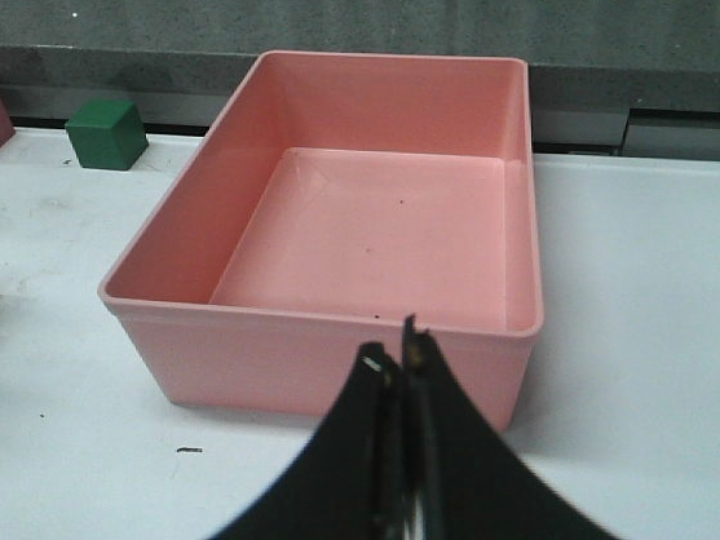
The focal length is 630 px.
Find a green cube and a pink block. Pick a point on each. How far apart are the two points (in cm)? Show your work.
Green cube: at (105, 129), depth ≈ 58.9 cm
Pink block: at (1, 129), depth ≈ 65.9 cm
Difference across the image ≈ 13.6 cm
Depth difference = 65.9 - 58.9 = 7.0 cm
Straight-line distance = √(difference across the image² + depth difference²) = √(13.6² + 7.0²) = 15.3 cm
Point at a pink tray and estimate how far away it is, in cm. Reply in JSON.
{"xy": [356, 197], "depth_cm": 57.1}
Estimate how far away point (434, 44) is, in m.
0.60
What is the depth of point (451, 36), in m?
0.61
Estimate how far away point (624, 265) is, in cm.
49.8
